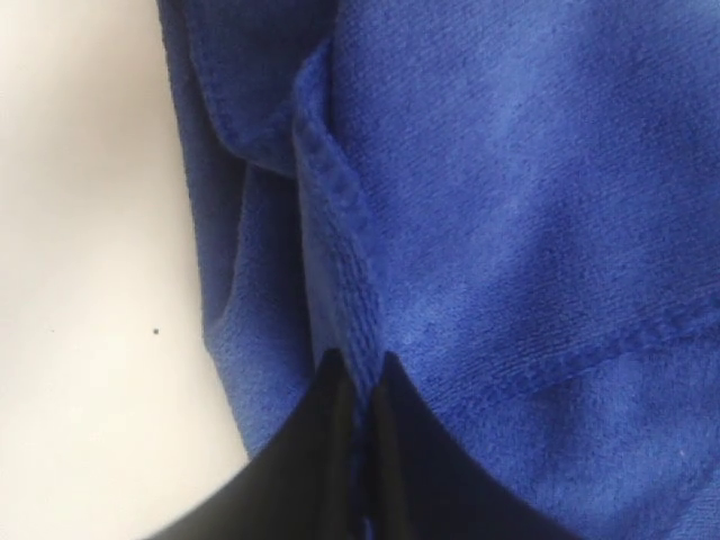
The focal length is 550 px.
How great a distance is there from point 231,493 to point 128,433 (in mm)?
128

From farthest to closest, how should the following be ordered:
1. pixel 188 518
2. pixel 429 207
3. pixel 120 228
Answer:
1. pixel 120 228
2. pixel 429 207
3. pixel 188 518

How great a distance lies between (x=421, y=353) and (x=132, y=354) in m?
0.096

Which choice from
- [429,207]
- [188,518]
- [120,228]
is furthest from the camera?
[120,228]

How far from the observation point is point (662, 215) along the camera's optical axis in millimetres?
132

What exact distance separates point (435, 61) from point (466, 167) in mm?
24

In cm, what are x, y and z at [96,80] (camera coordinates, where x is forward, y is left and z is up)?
(17.0, 8.0, 5.0)

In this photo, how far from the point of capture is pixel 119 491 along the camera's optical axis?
18.0 cm

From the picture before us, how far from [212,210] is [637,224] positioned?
0.107 meters

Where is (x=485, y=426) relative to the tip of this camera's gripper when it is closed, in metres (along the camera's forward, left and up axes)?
(0.022, -0.033, -0.014)

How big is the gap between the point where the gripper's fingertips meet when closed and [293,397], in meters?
0.025

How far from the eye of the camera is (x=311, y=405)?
0.091 m

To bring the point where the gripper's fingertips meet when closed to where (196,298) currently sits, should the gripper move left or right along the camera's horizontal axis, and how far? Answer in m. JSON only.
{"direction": "left", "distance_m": 0.049}

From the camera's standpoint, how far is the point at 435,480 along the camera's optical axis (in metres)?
0.071

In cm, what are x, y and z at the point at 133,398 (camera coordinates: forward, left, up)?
(17.6, 7.1, -4.8)

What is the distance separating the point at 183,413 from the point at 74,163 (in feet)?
0.278

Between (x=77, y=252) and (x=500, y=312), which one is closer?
(x=500, y=312)

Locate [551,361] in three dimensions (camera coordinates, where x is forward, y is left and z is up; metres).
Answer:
(0.135, -0.047, -0.028)

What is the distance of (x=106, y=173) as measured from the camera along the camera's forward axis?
172 millimetres

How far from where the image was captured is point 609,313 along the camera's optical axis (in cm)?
13.3

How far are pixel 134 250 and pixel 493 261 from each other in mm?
109

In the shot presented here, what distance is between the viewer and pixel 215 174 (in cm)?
14.8

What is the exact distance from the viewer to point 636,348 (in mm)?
135

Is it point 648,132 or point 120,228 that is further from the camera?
point 120,228

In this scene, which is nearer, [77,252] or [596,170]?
[596,170]

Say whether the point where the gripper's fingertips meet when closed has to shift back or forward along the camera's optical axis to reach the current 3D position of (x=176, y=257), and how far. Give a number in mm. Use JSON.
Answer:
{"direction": "forward", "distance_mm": 49}

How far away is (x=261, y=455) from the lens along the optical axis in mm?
77
